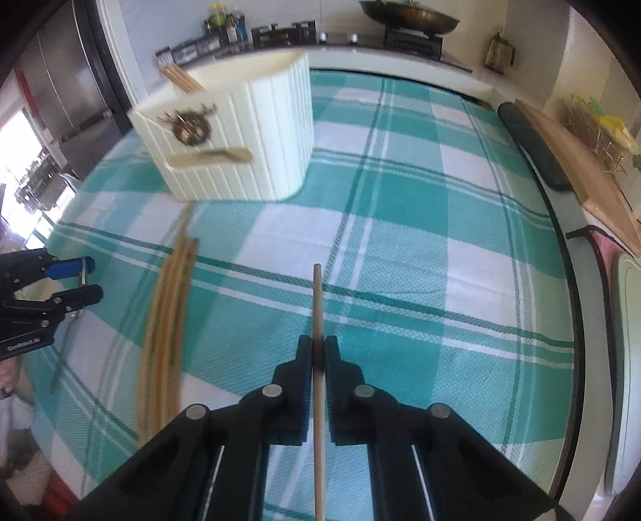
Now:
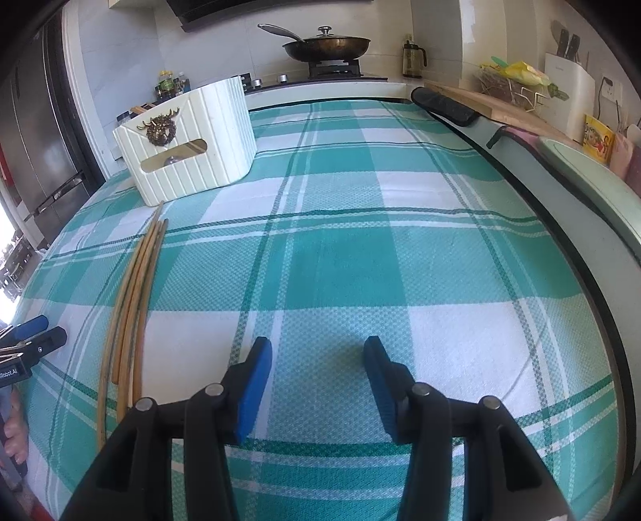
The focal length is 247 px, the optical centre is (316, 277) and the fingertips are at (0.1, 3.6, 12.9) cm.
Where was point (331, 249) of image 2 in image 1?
[376, 359]
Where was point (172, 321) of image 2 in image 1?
[209, 395]
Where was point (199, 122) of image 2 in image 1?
[243, 128]
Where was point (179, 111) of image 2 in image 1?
[216, 109]
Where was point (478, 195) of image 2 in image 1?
[535, 305]
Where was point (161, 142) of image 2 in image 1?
[192, 141]
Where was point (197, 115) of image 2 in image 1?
[242, 118]
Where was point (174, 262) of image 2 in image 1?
[206, 315]
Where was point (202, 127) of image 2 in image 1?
[248, 135]
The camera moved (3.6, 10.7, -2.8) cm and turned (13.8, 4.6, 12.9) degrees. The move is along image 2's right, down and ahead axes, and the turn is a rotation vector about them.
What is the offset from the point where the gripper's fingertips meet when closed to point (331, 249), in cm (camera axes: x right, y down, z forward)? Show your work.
Same point in image 1: (376, 359)
Lens distortion: small
Without the rotation = (376, 359) rotated by (-13.8, -4.6, -12.9) degrees = (386, 414)
Disparity in y = 414 - 249 = 165 px
Pixels from centre = 414 - 277 = 137 px
Depth = (focal length * move down - pixels from centre * move ahead) / disparity = (247 * 10.7 - 137 * (-2.8)) / 165 = (2642.9 - (-383.6)) / 165 = 3026.5 / 165 = 18.3 cm
Right of the camera = (x - centre x) * depth / focal length = (331 - 316) * 18.3 / 247 = 1.1 cm
Down from the camera = (y - centre y) * depth / focal length = (249 - 277) * 18.3 / 247 = -2.1 cm
From the fingertips = (right, down, depth) - fingertips = (1.1, -2.1, 18.3) - (0.1, 3.6, 12.9) = (1.0, -5.7, 5.4) cm
Between the fingers? no
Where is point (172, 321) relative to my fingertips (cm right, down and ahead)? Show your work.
Same point in image 1: (209, 395)
Lens distortion: too large to triangulate
Depth by eye ~ 15.0 cm
Right of the camera ~ -10.1 cm
Down from the camera ~ 3.1 cm
From the fingertips = (right, down, depth) - fingertips = (-10.1, 3.1, 15.0) - (0.1, 3.6, 12.9) = (-10.2, -0.5, 2.1) cm
Between the fingers? no
